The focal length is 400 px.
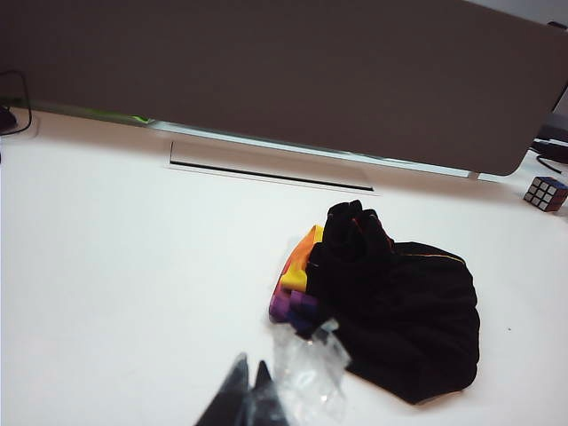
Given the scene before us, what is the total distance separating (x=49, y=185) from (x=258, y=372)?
37.4cm

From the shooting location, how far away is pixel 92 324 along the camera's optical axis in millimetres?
362

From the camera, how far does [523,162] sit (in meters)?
1.21

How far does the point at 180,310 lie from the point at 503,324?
0.40 metres

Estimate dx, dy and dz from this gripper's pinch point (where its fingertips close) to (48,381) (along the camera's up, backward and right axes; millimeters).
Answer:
(-90, -214, -177)

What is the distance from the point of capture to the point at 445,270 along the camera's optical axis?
48.7cm

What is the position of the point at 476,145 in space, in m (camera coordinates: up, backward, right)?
(0.151, -0.888, 0.405)

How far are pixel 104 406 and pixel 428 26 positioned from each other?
0.73 meters

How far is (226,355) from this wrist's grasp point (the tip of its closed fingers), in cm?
29.2

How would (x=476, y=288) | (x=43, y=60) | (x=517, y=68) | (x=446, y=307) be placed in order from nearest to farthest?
1. (x=446, y=307)
2. (x=476, y=288)
3. (x=43, y=60)
4. (x=517, y=68)

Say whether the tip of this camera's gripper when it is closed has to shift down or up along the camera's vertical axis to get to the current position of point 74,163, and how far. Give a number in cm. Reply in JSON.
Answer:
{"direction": "up", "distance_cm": 11.1}

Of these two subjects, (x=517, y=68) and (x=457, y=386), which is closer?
(x=457, y=386)

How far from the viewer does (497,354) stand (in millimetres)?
460

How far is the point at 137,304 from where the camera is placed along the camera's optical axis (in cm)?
39.3

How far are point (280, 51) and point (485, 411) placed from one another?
59.6 cm

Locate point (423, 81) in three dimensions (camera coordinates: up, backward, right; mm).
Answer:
(253, -771, 252)

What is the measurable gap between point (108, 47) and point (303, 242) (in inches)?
17.83

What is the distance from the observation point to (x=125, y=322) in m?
0.37

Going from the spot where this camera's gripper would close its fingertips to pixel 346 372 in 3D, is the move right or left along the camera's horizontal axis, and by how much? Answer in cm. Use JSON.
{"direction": "right", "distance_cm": 6.2}

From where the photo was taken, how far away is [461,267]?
50.4cm

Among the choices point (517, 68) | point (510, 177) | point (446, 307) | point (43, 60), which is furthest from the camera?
point (510, 177)

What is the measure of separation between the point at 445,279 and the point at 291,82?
0.45 meters

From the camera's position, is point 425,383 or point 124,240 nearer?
point 425,383

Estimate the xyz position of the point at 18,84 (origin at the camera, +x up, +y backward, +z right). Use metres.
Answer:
(0.215, -0.671, -0.455)

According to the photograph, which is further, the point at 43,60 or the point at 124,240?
the point at 43,60

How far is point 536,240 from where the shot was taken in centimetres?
75.3

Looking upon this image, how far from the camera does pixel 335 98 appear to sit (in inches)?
30.12
